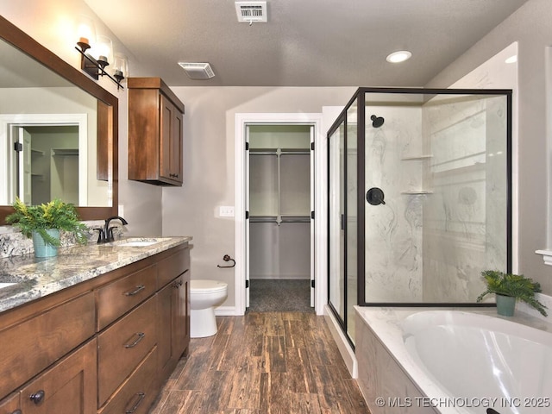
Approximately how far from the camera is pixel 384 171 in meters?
2.39

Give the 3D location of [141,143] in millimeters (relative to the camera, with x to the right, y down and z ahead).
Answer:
(-1099, -520, 2242)

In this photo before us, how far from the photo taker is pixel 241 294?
2922 millimetres

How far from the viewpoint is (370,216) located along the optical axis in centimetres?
222

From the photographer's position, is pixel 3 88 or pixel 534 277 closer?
pixel 3 88

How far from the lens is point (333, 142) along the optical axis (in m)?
2.76

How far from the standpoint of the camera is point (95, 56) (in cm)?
177

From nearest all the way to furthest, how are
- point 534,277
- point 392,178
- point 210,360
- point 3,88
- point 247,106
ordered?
1. point 3,88
2. point 534,277
3. point 210,360
4. point 392,178
5. point 247,106

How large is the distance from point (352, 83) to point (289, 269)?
2830 mm

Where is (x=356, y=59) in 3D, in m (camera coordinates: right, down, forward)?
(0.70, -1.29, 2.38)

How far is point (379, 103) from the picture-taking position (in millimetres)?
2191

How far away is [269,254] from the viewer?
4.41 m

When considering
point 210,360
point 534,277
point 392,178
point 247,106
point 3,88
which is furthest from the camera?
point 247,106

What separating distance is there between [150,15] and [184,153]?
1.32m

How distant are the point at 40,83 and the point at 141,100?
0.85 m

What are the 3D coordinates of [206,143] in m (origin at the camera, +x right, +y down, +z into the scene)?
(-0.74, -0.68, 2.93)

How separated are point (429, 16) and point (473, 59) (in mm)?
647

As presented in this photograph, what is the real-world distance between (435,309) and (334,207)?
4.14 feet

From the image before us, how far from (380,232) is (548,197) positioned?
105 cm

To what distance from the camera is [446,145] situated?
92.6 inches

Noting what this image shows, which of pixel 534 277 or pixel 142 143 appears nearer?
pixel 534 277

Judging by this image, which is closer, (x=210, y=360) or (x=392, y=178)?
(x=210, y=360)

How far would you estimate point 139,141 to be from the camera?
2.24 m
